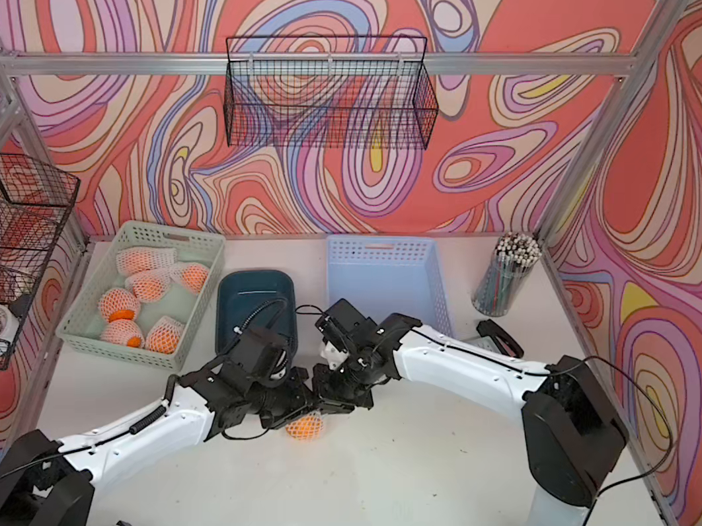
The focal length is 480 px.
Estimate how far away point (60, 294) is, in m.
1.172
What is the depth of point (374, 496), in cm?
83.4
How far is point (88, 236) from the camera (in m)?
1.253
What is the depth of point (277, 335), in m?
0.699
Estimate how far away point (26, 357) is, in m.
1.024
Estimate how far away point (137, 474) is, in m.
0.515
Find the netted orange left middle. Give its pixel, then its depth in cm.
(116, 299), 101.0 cm
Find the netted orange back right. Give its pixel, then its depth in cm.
(192, 275), 107.1 cm
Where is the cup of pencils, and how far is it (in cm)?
(515, 254), 94.0 cm
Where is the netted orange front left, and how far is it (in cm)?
(124, 332), 95.6 cm
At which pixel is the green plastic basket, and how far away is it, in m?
(81, 322), 1.025 m
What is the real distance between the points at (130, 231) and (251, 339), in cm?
62.7
